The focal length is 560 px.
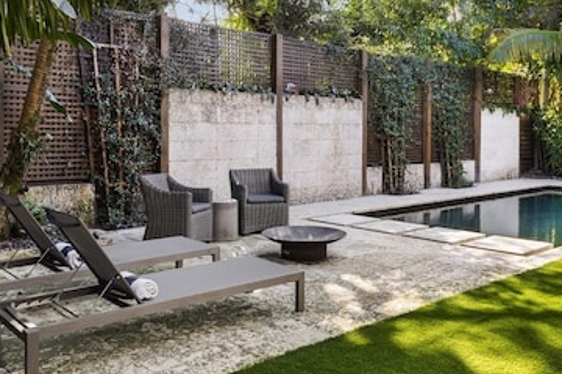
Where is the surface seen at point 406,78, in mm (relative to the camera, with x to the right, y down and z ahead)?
(2812, -2439, 12428)

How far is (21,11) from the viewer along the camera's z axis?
3656mm

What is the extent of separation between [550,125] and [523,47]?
3.38 m

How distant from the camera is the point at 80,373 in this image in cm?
333

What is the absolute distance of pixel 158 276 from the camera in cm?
418

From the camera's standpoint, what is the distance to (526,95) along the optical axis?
1626 centimetres

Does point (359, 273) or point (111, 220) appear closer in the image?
point (359, 273)

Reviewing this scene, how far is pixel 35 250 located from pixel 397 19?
12258 mm

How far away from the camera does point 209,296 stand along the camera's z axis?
12.4ft

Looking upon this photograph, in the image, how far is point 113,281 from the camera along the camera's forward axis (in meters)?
3.65

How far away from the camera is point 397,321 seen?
4.15 m

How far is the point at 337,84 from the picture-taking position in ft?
37.5

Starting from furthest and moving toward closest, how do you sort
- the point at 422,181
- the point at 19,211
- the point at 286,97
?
the point at 422,181, the point at 286,97, the point at 19,211

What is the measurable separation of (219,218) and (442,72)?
8487 mm

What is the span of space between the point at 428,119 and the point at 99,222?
8.16 metres

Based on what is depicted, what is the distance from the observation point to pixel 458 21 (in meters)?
15.4

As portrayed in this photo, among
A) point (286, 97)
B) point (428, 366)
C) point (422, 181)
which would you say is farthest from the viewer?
point (422, 181)

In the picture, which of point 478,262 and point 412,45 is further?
point 412,45

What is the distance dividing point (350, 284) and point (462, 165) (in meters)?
9.83

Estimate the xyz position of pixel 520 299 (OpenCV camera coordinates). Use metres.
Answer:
(1.94, 0.91, 4.66)

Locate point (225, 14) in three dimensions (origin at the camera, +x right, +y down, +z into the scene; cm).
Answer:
(-152, -473, 1503)

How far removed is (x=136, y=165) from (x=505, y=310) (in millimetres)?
5502
